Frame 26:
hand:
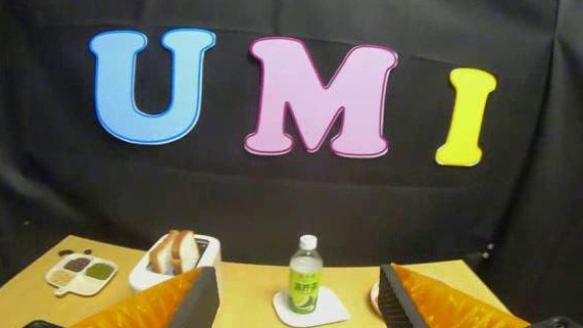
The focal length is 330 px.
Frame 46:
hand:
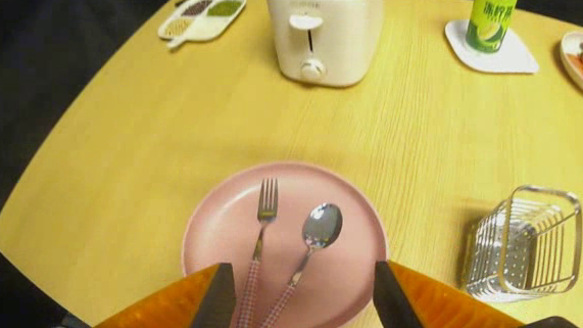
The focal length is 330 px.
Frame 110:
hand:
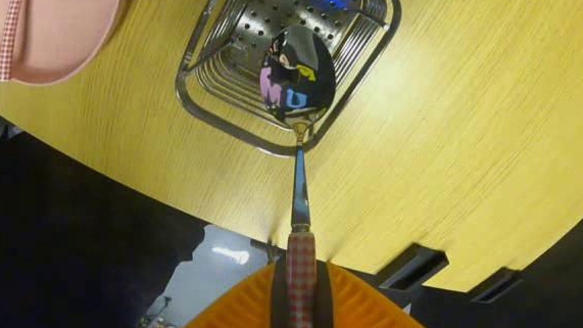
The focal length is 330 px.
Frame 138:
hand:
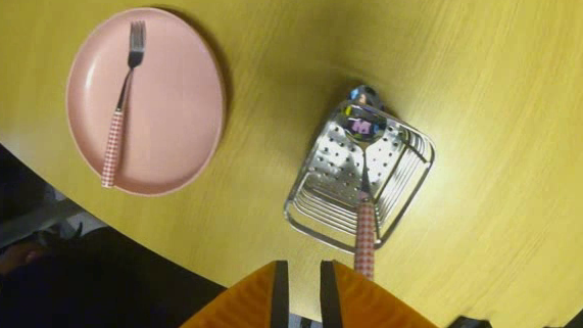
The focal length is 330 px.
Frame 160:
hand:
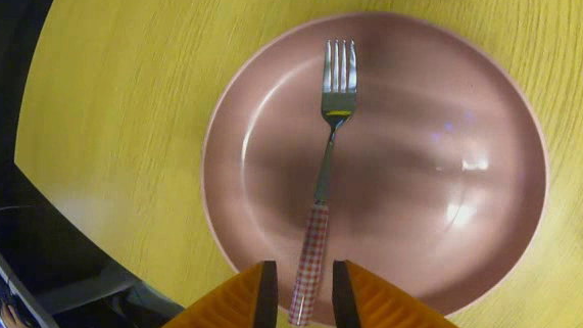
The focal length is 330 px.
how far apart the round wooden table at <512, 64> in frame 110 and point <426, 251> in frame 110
About 23.4 cm.
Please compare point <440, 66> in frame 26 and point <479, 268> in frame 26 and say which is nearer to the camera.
Point <440, 66> in frame 26 is closest.
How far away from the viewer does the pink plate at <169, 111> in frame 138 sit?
I'd estimate 32.1 cm.
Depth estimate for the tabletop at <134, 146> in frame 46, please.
Depth: 44.9 cm.
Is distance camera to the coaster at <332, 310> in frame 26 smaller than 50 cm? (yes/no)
no
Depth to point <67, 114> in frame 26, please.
Looks like 72.0 cm.
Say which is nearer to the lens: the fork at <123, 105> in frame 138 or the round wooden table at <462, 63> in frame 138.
The round wooden table is nearer the lens.
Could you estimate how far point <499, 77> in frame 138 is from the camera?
Point <499, 77> in frame 138 sits about 25.5 cm away.
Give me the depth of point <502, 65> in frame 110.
That's 21.3 cm.
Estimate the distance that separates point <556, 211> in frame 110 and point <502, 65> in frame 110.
~23.4 cm
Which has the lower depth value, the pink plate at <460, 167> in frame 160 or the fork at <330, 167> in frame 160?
The pink plate sits closer.
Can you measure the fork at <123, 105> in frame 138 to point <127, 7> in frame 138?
13.1 cm
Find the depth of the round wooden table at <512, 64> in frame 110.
The depth is 21.2 cm.
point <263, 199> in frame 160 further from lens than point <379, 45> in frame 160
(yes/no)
yes
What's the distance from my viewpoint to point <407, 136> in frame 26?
Looks like 78.0 cm.
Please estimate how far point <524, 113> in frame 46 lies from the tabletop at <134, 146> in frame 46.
I get 55.0 cm.
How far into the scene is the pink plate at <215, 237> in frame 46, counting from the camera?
The camera is 34.3 cm from the pink plate at <215, 237> in frame 46.
